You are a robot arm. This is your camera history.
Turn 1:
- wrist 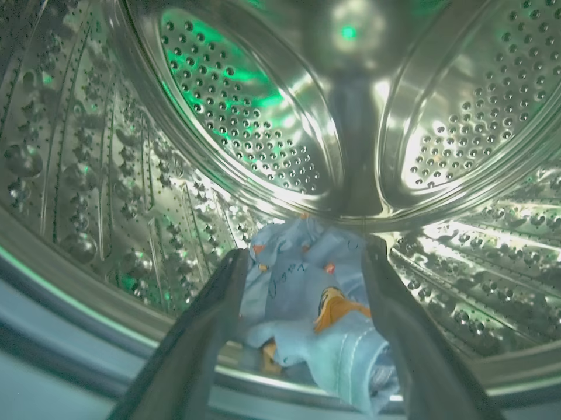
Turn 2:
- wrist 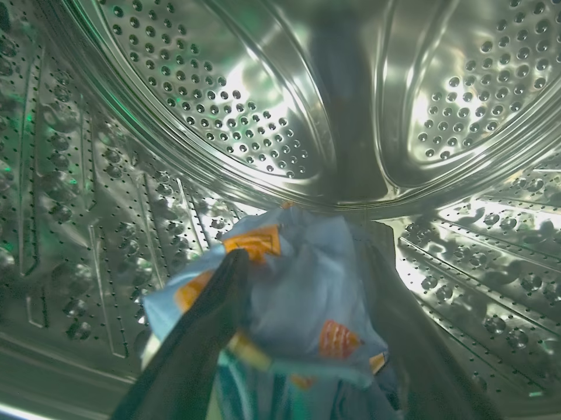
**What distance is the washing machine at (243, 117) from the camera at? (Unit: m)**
0.301

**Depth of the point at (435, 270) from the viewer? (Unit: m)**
0.256

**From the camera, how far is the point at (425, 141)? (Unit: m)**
0.269

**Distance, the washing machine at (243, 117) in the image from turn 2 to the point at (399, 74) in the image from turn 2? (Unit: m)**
0.155

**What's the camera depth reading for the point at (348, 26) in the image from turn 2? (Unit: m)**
0.216

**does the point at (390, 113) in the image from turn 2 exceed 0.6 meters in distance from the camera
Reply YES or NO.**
NO

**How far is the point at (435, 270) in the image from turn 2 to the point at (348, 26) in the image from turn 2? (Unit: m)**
0.225

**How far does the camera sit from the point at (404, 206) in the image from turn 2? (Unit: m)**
0.311

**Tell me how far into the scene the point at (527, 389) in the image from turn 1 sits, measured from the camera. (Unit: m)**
0.124

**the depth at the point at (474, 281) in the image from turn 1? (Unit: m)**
0.271

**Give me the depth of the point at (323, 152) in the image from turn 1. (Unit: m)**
0.353

